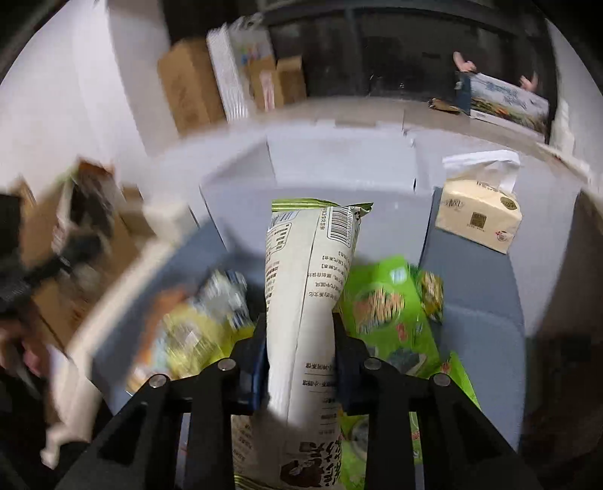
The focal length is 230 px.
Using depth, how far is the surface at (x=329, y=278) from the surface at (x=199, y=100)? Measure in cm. The surface at (x=199, y=100) lies at a distance from the surface at (x=329, y=278) of about 90.9 cm.
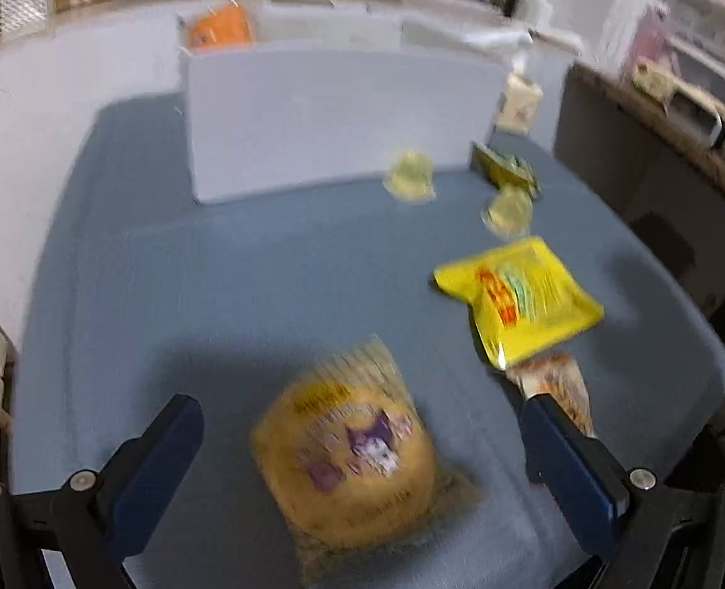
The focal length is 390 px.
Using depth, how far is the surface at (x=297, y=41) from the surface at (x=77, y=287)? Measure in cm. The surface at (x=77, y=287) lies at a distance from the surface at (x=297, y=41) of about 35.3 cm.
